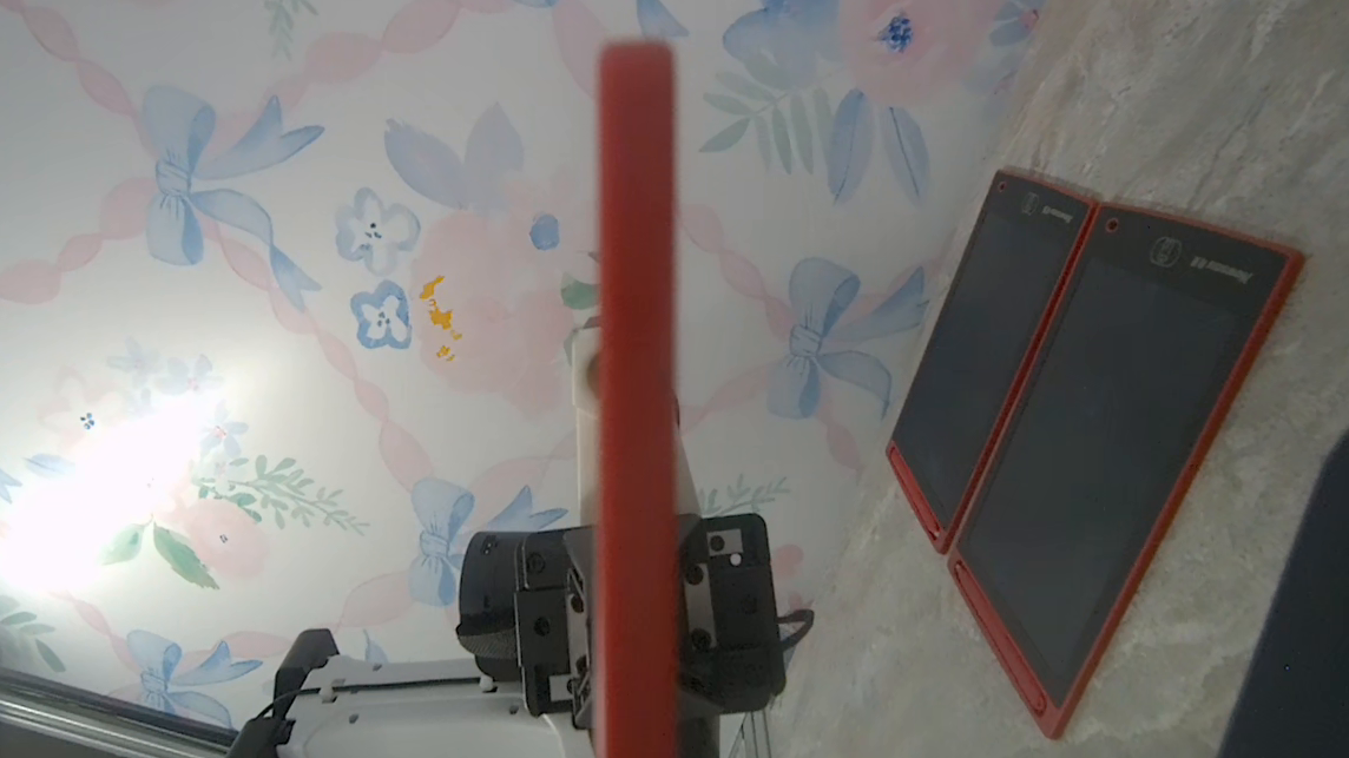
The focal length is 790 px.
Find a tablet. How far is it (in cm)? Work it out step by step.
Pixel: (1172, 298)
Edge pixels: (1002, 661), (1204, 226)
Span in pixels = sqrt((1204 - 1002)^2 + (661 - 226)^2) = 480 px
True span ≈ 20.7 cm
Distance from the camera = focal length * true span / span in pixels = 790 * 20.7 / 480 = 34.1 cm
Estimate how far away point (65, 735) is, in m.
0.836
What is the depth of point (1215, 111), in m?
0.341
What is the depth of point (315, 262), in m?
0.700
